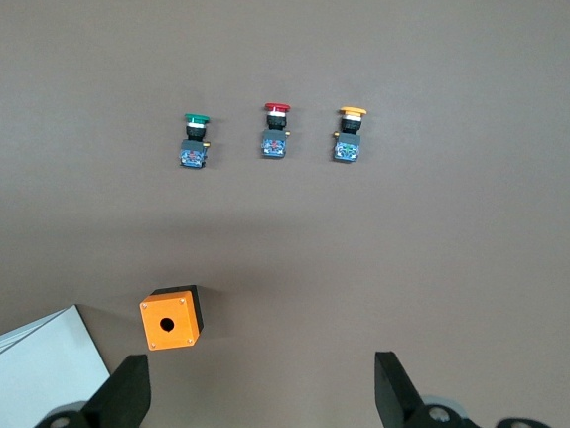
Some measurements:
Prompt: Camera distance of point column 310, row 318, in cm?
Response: Approx. 64.0 cm

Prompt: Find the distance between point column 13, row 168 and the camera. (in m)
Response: Approx. 0.623 m

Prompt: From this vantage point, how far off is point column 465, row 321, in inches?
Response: Approx. 24.8 in

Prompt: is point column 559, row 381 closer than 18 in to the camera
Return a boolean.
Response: False

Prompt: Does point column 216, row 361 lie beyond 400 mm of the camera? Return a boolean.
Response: True

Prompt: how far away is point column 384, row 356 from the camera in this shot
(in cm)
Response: Approx. 15.2 cm

